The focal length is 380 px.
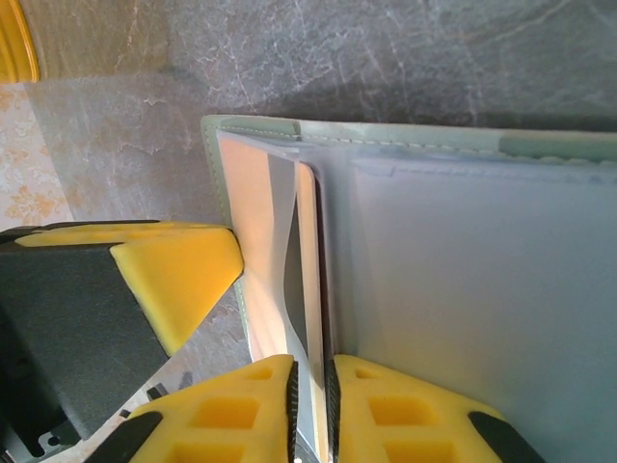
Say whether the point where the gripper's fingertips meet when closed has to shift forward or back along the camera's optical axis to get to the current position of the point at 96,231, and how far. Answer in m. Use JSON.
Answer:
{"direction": "forward", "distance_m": 0.026}

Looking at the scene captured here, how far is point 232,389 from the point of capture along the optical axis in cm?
7.1

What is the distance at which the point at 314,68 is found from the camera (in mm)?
85

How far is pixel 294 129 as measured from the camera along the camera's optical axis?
0.093 m

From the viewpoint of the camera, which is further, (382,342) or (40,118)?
(40,118)

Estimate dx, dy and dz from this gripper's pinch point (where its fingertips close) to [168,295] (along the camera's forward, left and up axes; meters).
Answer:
(0.013, 0.041, 0.016)

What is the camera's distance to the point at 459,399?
0.220 ft

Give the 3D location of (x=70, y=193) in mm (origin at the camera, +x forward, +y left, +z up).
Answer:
(418, 270, 39)

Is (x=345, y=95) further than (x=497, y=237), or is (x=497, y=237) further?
(x=345, y=95)

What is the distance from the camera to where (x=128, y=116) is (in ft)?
0.620

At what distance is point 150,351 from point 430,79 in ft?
0.322

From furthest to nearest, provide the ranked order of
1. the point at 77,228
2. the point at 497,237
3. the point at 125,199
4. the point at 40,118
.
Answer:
the point at 40,118, the point at 125,199, the point at 77,228, the point at 497,237

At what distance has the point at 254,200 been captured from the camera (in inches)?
4.27

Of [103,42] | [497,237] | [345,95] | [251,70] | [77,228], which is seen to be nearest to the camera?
[497,237]

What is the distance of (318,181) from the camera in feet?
0.279

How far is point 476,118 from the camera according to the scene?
6.2 cm

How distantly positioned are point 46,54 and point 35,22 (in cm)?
2.1

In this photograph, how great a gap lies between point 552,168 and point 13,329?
12.6 cm

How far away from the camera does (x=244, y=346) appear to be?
0.578 ft

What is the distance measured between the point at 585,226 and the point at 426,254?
25 mm

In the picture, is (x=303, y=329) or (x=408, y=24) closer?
(x=408, y=24)

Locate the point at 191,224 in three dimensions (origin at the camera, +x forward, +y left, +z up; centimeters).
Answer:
(13.6, 4.4, 0.1)

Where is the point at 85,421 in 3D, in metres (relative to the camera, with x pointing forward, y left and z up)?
(0.105, 0.064, -0.054)

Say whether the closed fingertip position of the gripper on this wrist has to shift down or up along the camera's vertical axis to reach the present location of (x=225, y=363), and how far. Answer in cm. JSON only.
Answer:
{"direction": "down", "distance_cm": 3.9}

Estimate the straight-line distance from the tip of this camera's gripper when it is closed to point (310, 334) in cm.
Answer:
0.9

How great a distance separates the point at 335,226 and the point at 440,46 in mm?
41
